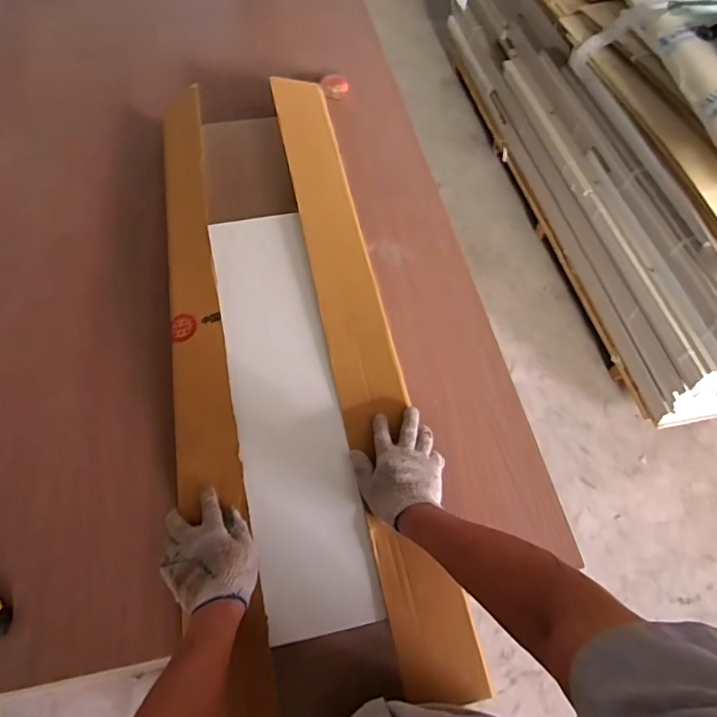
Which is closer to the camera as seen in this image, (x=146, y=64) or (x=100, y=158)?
(x=100, y=158)

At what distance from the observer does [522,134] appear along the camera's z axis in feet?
7.964

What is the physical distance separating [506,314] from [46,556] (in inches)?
73.39

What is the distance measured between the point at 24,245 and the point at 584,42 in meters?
1.957

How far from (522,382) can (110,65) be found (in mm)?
1826

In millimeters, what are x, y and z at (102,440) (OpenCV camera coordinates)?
(-450, 144, 855)

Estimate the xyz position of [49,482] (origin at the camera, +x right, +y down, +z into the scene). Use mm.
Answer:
(-516, 206, 810)

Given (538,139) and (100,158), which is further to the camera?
(538,139)

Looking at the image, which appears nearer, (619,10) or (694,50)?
(694,50)

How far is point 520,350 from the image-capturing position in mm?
2069

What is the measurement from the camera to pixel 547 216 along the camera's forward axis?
2.236 m

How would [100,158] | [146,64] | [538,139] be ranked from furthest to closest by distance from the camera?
[538,139]
[146,64]
[100,158]

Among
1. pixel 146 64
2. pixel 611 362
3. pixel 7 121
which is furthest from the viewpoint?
pixel 611 362

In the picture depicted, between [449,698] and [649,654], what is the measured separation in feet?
1.123

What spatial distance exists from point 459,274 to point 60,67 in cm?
146.3

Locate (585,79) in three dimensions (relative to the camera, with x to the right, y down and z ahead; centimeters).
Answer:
(85.3, -104.8, 182.7)

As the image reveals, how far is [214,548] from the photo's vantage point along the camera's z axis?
2.082 ft

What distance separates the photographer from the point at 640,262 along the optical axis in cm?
170.5

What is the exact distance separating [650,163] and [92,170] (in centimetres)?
171.6

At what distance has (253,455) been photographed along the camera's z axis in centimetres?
74.5

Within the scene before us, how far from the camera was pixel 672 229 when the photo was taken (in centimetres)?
156.4

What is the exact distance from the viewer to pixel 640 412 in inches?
72.58

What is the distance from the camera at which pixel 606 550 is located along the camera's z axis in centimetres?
159.7
